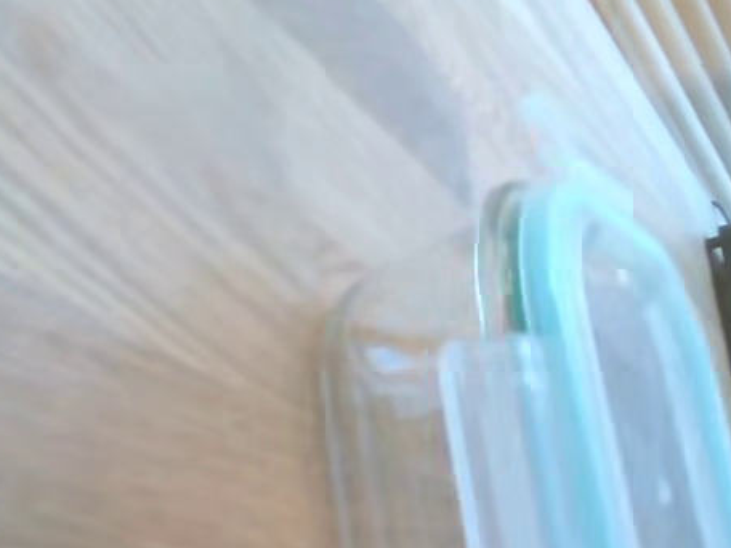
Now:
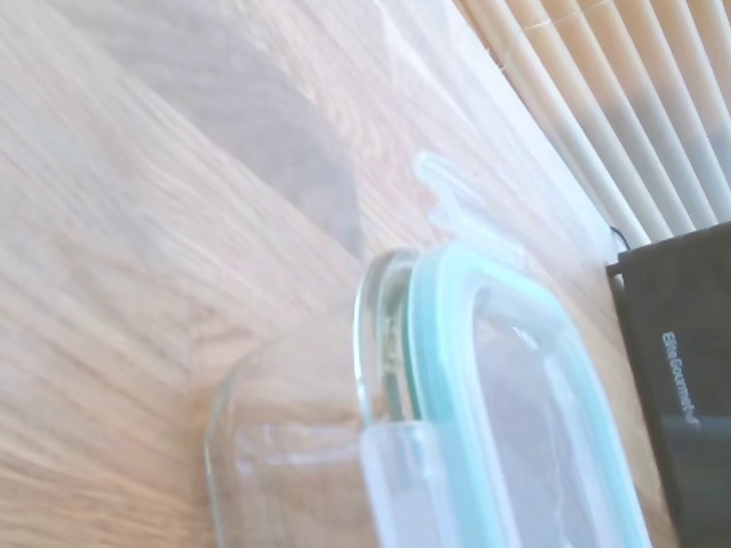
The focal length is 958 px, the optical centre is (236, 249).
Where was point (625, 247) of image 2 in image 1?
[726, 221]
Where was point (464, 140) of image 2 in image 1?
[570, 100]
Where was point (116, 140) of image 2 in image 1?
[254, 78]
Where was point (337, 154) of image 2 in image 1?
[450, 106]
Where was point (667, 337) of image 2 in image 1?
out of view
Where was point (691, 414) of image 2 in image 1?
out of view
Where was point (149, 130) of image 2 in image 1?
[283, 71]
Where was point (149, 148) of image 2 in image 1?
[283, 87]
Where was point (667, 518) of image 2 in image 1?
out of view
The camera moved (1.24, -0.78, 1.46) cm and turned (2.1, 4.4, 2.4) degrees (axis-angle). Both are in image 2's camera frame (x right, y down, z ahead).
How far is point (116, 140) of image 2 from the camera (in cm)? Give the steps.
In image 1: (254, 78)
Lens distortion: small
With the camera's turn undone = (254, 78) rotated by (-2.1, -4.4, -2.4) degrees = (174, 115)
Shift in x = 174 - 116 = 58 px
Pixels from centre = 174 - 236 = -62 px
Depth = (focal length × move right - pixels from centre × move ahead) / shift = (958 × 1.24 - (-62) × 1.46) / 58 = (1187.92 - (-90.52)) / 58 = 1278.44 / 58 = 22.0 cm
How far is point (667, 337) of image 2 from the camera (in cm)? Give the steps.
In image 1: out of view, so can't triangulate
Depth ≈ 68.0 cm
